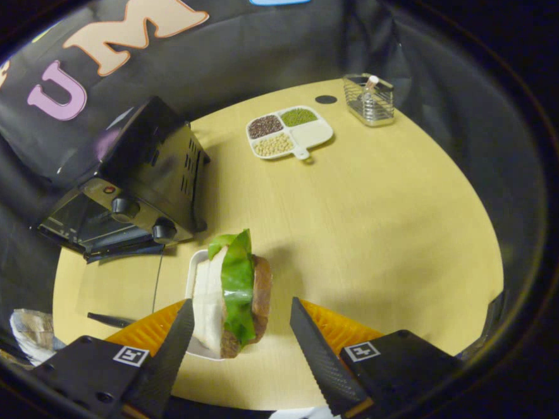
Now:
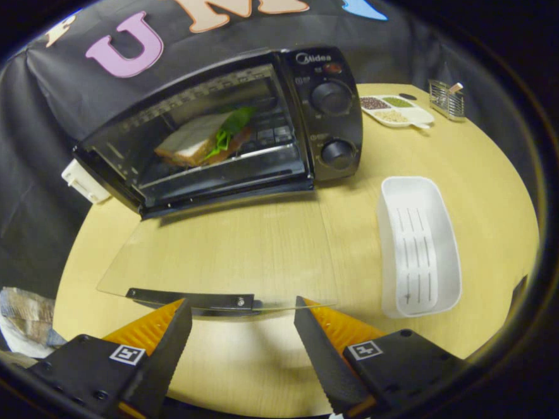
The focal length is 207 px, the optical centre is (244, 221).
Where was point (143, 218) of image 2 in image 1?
[88, 262]
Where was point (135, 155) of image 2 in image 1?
[71, 219]
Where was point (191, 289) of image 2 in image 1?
[116, 309]
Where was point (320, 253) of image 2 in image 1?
[172, 294]
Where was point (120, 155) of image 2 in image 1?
[60, 223]
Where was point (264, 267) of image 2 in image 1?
[145, 299]
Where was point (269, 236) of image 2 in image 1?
[147, 278]
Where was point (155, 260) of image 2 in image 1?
[99, 289]
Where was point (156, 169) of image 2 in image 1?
[86, 228]
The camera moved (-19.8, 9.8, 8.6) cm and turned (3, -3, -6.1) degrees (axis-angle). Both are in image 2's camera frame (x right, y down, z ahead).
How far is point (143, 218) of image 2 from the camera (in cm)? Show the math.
In image 1: (88, 262)
Lens distortion: too large to triangulate
Estimated depth ≈ 30.5 cm
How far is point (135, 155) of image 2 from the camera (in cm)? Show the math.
In image 1: (71, 219)
Lens distortion: too large to triangulate
Estimated depth ≈ 28.8 cm
